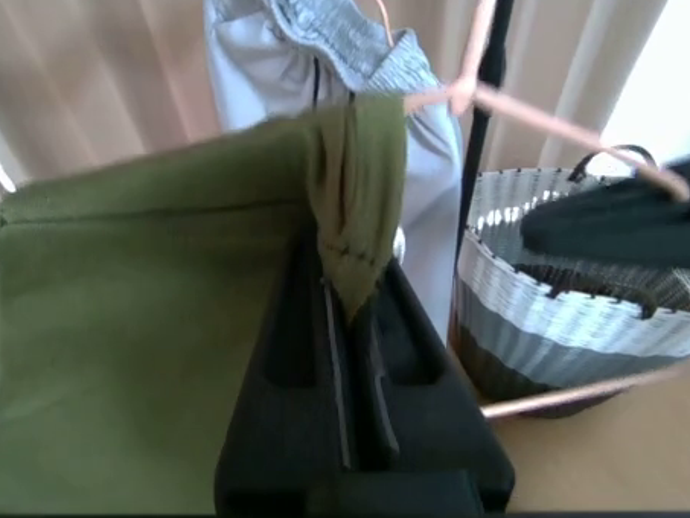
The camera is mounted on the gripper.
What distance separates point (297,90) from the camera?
approx. 46.7 cm
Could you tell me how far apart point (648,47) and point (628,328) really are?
approx. 63.8 cm
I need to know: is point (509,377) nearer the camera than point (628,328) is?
no
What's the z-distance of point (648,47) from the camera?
approx. 107.7 cm
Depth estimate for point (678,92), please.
approx. 118.0 cm
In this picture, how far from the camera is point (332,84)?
approx. 40.8 cm
